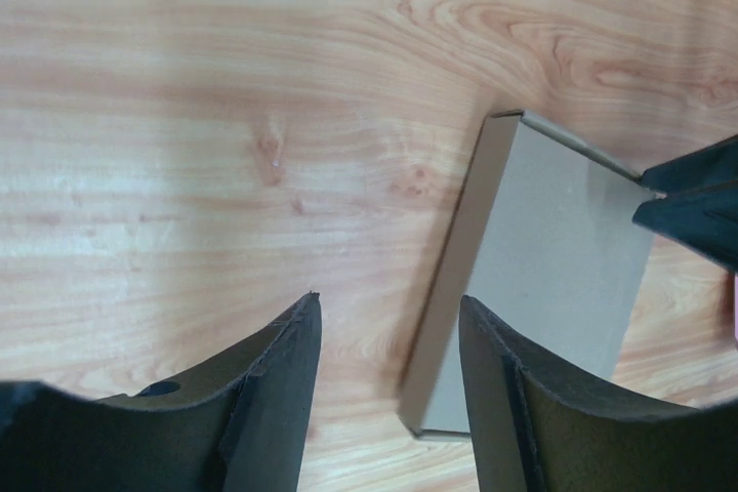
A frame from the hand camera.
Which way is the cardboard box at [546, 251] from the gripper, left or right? right
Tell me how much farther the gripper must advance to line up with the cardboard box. approx. 9.4 centimetres
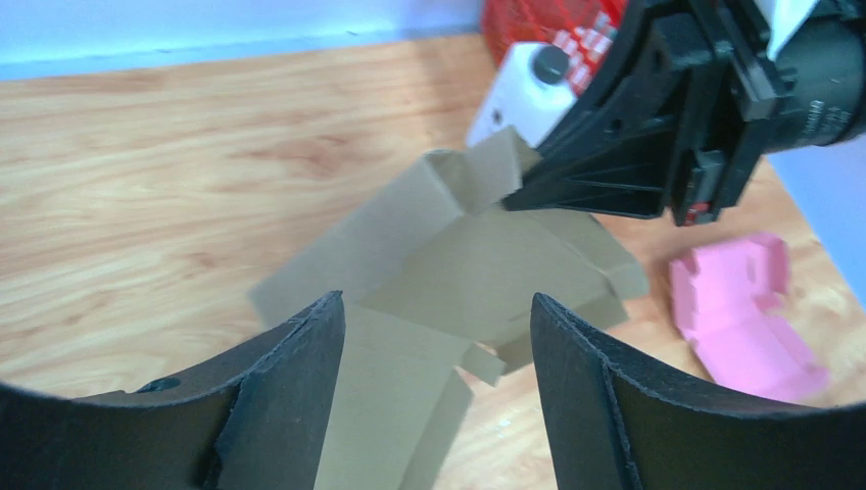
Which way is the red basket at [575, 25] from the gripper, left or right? right
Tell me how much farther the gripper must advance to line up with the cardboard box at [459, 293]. approx. 9.3 centimetres
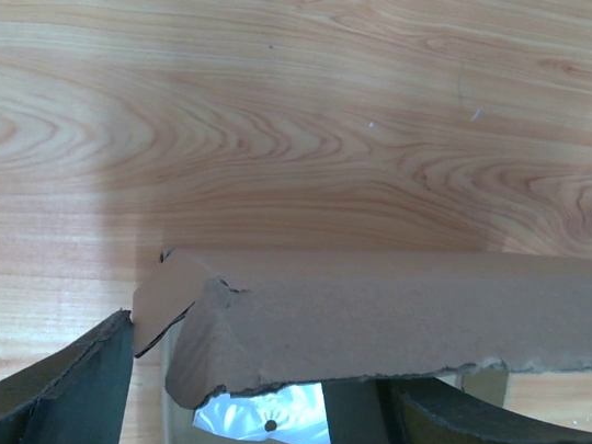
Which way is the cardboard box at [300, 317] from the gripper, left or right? right
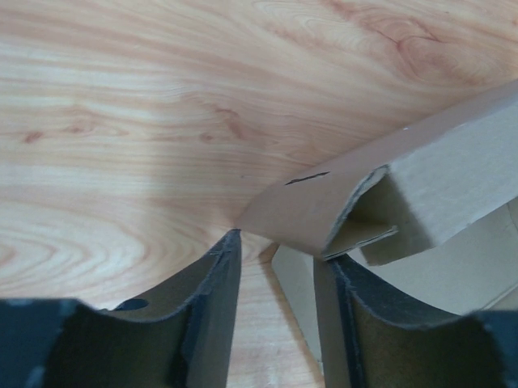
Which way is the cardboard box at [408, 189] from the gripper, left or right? right
